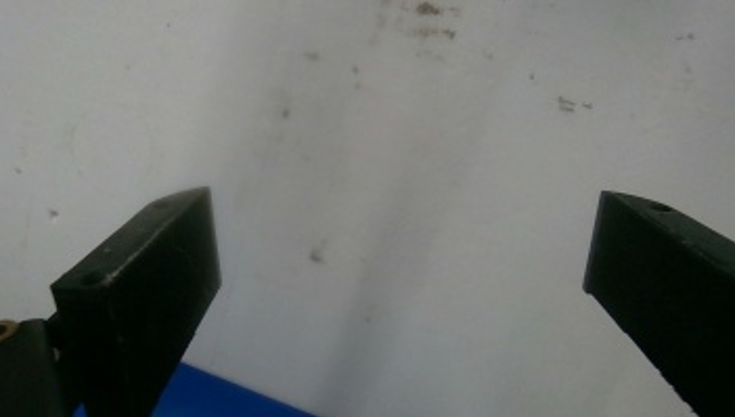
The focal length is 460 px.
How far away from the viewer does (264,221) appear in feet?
0.79

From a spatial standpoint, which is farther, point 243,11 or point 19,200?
point 19,200

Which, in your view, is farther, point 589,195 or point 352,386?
point 352,386

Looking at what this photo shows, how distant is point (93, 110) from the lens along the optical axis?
0.24 m

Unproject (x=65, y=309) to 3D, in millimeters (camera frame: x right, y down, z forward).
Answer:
(-43, 14, 64)

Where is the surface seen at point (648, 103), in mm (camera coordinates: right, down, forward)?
(130, -49, 211)

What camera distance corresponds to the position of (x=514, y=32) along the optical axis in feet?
0.70

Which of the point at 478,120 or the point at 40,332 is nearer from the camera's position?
the point at 40,332

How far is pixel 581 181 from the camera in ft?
0.72

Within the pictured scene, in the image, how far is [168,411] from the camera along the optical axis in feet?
0.80

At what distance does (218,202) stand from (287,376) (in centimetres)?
10.2

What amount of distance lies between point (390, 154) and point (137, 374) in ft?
0.56

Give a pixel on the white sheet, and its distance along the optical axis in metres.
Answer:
[415,154], 0.226 metres

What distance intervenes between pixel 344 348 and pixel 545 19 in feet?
0.63

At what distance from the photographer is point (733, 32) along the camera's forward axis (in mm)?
204

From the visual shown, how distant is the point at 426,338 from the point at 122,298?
191mm

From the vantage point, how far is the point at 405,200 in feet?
0.75

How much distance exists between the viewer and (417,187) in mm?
228
